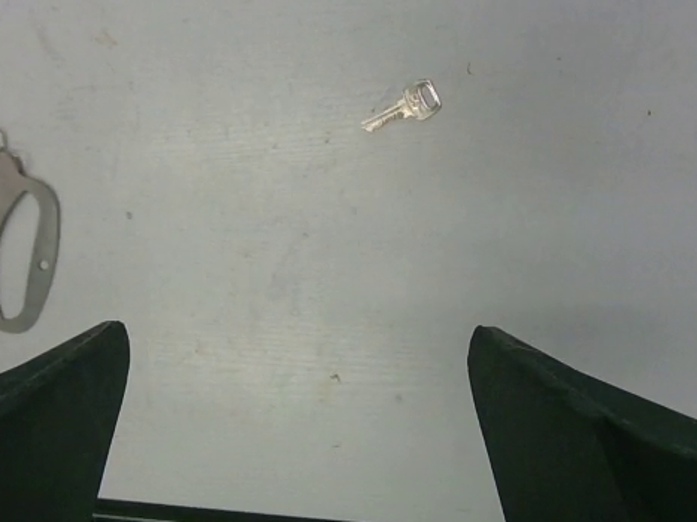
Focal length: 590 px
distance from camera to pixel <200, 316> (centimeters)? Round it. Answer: Roughly 42 centimeters
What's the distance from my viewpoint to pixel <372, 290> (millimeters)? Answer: Roughly 404 millimeters
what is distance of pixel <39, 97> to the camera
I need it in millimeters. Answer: Roughly 419 millimeters
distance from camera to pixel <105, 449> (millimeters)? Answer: Roughly 126 millimeters
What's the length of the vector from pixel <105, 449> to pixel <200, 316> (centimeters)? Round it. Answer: Roughly 30 centimeters
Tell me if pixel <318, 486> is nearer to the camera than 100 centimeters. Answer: Yes
